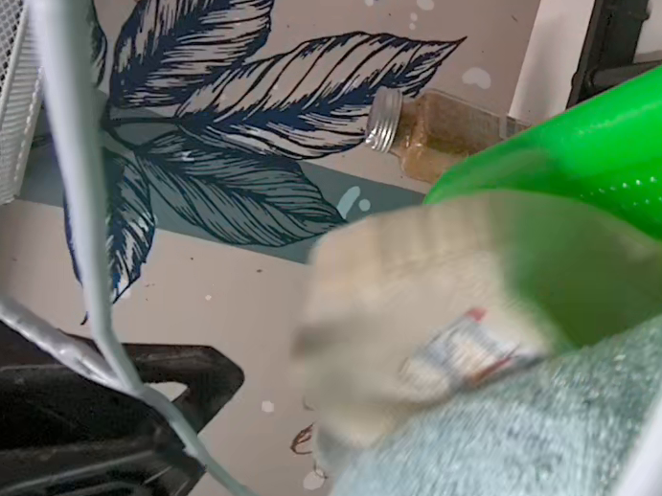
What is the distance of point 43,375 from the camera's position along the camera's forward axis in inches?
8.73

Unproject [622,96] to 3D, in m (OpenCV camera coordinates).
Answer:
(0.076, -0.038, 0.159)

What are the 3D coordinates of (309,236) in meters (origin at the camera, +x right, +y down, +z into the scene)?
(-0.012, -0.010, 0.619)

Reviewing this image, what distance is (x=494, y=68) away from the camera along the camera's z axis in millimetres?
598

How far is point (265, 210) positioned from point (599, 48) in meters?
0.342

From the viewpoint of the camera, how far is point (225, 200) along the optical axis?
0.609 metres

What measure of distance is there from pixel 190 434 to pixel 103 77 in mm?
437

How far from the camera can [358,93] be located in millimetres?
597

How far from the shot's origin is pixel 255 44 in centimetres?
58.6

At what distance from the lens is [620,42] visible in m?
0.340

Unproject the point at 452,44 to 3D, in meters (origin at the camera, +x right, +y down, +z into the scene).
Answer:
(0.111, -0.176, 0.592)

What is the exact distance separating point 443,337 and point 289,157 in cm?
45.8

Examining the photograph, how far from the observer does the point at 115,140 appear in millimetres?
595

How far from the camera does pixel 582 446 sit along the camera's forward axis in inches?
3.80

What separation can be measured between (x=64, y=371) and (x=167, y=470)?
0.047 meters

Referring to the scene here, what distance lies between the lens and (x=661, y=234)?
0.189 meters
